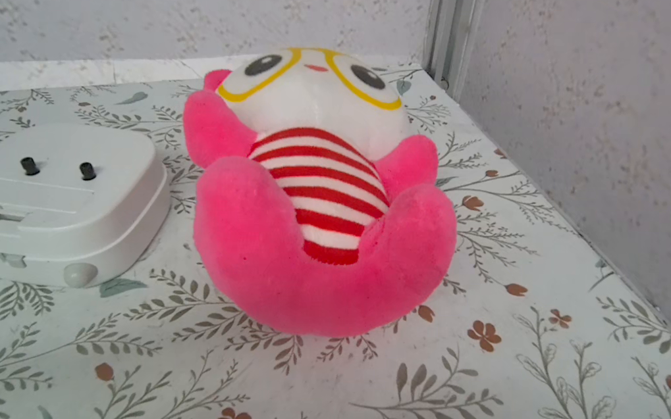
Input: what is distance between the spot at pixel column 461, row 381 and the small white gadget at column 56, row 202
Measure in millimeters. Reply in plain English. If something is missing from the image, reply null.
Output: My estimate is 212 millimetres.
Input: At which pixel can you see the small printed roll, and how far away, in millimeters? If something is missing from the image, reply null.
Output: null
Input: Give a pixel on the pink plush toy, and its distance along the optical axis in millimeters. If something is missing from the image, reply null.
Output: column 320, row 196, 193 millimetres
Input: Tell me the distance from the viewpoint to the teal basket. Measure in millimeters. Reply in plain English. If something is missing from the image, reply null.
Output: null
